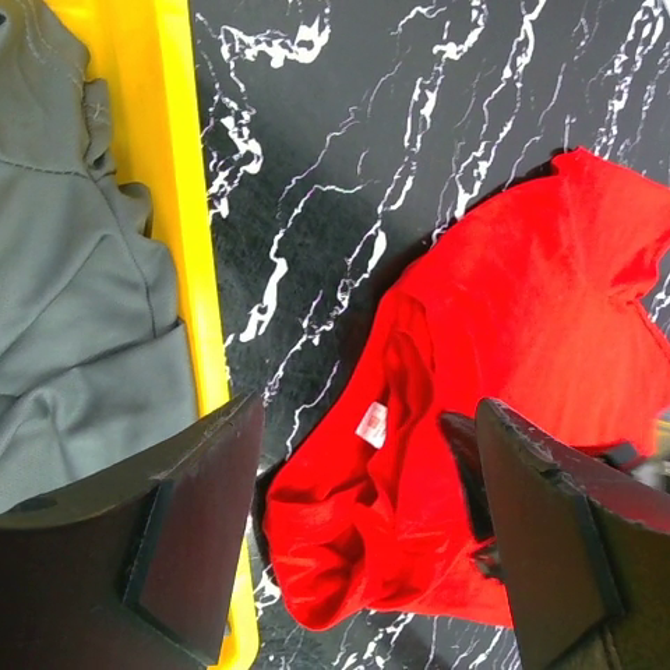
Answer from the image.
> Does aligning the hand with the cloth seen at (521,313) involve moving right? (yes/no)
Yes
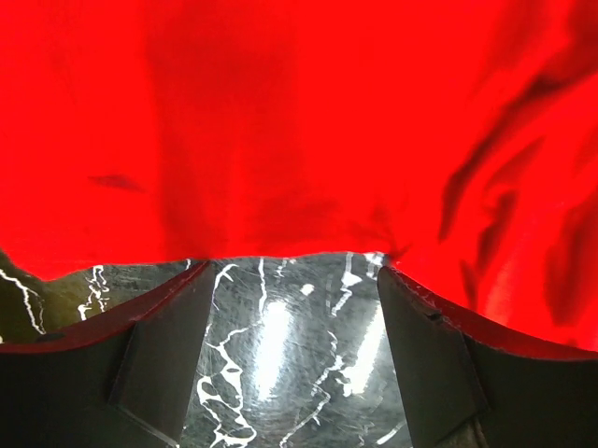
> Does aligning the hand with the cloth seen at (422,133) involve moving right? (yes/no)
Yes
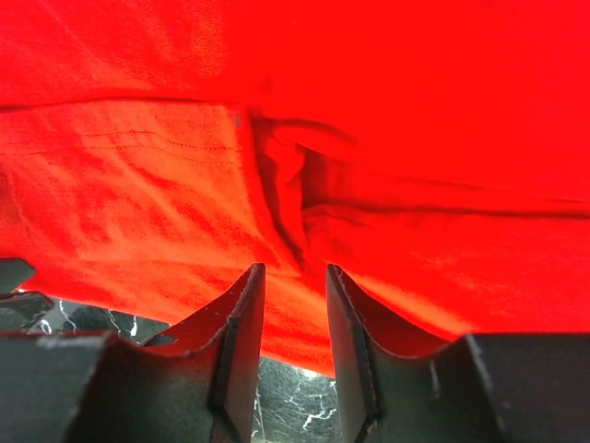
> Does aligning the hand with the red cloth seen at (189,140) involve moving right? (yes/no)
No
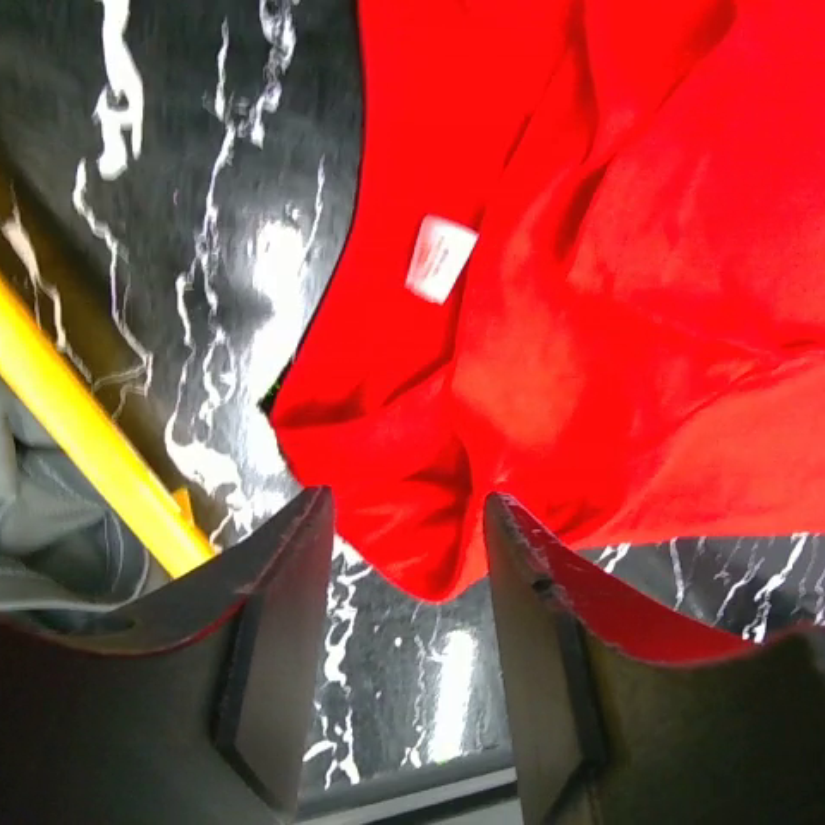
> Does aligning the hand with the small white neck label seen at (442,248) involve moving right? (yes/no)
Yes
